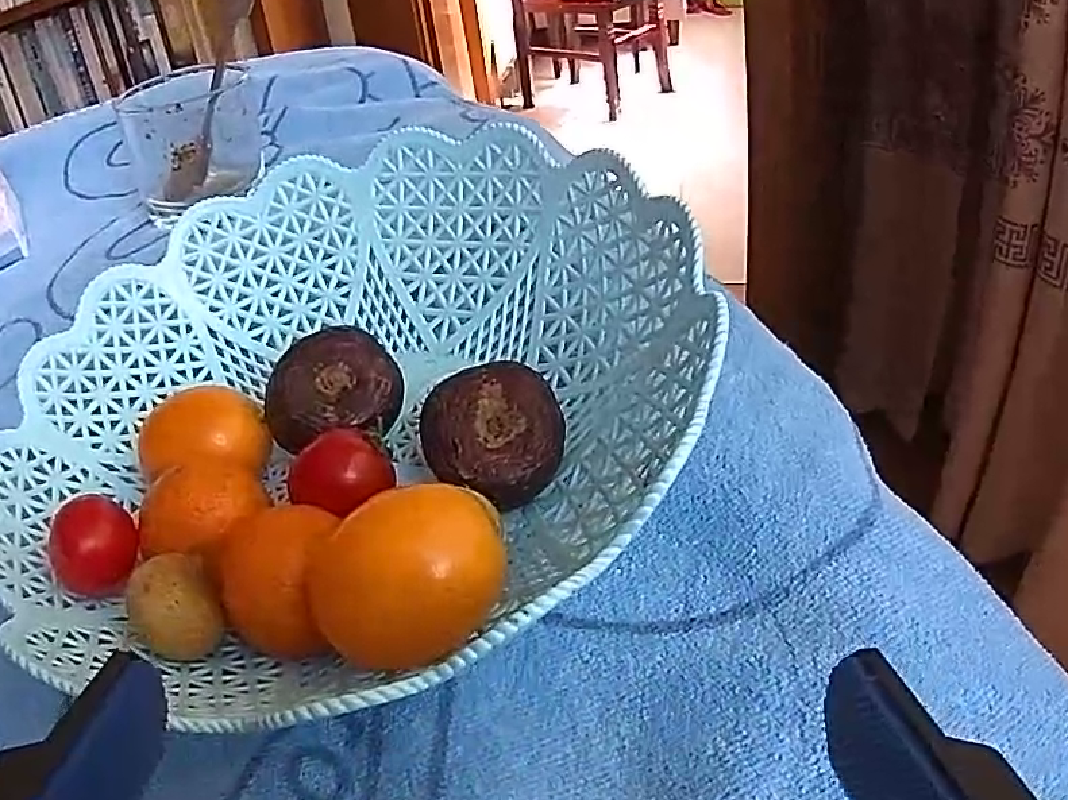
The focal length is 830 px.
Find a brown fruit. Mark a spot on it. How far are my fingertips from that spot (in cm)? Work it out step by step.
Where the fingertips would meet: pixel (493, 657), depth ≈ 12.9 cm
Brown fruit: pixel (493, 425), depth ≈ 21.7 cm
Ahead = object depth - fingertip depth = 21.7 - 12.9 = 8.8 cm
Right of the fingertips ≈ 0.1 cm
Down from the fingertips ≈ -3.7 cm
Straight-line distance = sqrt(ahead^2 + right^2 + down^2) = sqrt(8.8^2 + 0.1^2 + (-3.7)^2) = 9.5 cm
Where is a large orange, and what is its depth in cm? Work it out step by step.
Pixel: (411, 571)
Opposite edges: (311, 602), (504, 554)
Size in pixels = sqrt((504 - 311)^2 + (602 - 554)^2) = 199 px
True size ≈ 4.2 cm
Distance from the camera = focal length * true size / size in pixels = 830 * 4.2 / 199 = 17.5 cm
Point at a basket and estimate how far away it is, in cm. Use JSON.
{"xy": [478, 248], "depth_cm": 27.6}
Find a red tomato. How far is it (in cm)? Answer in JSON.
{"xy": [95, 534], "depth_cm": 19.8}
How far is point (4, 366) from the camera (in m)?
0.33
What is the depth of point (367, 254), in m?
0.29
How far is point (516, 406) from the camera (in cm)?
21.9
